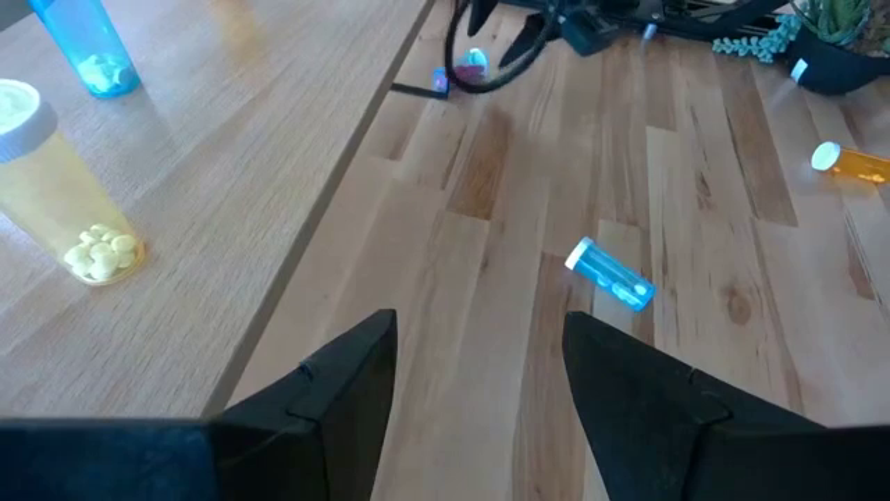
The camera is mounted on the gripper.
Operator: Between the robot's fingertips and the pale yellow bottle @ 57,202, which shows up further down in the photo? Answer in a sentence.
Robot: The robot's fingertips are further down in the photo.
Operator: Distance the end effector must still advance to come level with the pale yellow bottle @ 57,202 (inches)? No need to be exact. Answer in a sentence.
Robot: To be level with the pale yellow bottle @ 57,202, the gripper must still advance 1 inch.
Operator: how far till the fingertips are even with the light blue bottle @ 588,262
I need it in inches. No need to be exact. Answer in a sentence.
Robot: Along the gripper's pointing direction, the light blue bottle @ 588,262 lies ahead of the fingertips by 8 inches.
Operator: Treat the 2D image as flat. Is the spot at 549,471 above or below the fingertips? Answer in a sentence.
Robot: The spot at 549,471 appears below the fingertips in the 2D image.
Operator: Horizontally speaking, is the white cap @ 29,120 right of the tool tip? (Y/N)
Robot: N.
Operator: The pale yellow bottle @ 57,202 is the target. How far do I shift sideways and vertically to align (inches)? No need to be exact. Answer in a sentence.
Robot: For a straight-on approach to the pale yellow bottle @ 57,202, shift the end effector 5 inches left and 1 inch up.
